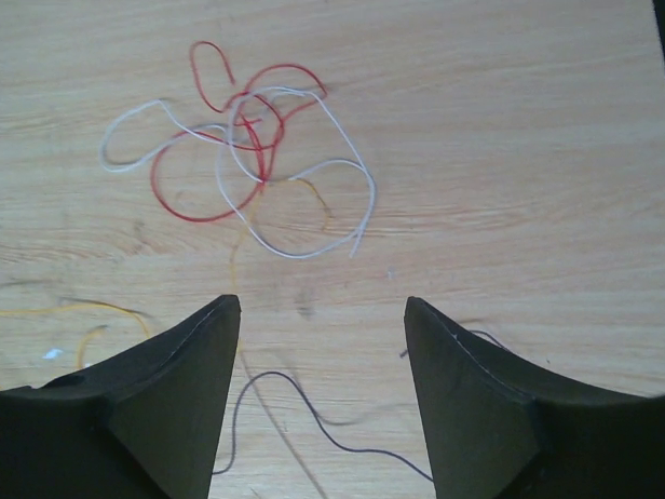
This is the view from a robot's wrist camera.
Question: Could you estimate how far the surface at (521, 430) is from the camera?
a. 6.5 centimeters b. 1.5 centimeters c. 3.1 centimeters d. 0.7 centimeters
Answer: a. 6.5 centimeters

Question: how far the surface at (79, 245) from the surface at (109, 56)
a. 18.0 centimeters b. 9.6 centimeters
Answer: a. 18.0 centimeters

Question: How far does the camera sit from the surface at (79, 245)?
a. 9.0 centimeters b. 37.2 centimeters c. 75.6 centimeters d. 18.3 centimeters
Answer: b. 37.2 centimeters

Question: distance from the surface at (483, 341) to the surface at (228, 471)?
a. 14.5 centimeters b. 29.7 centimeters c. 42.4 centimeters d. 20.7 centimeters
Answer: b. 29.7 centimeters

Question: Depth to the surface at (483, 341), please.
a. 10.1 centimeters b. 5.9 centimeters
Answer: a. 10.1 centimeters

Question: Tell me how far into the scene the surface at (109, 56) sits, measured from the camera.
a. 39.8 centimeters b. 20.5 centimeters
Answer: a. 39.8 centimeters

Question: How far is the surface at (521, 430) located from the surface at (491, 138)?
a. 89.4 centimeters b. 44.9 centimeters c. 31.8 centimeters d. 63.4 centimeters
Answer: c. 31.8 centimeters

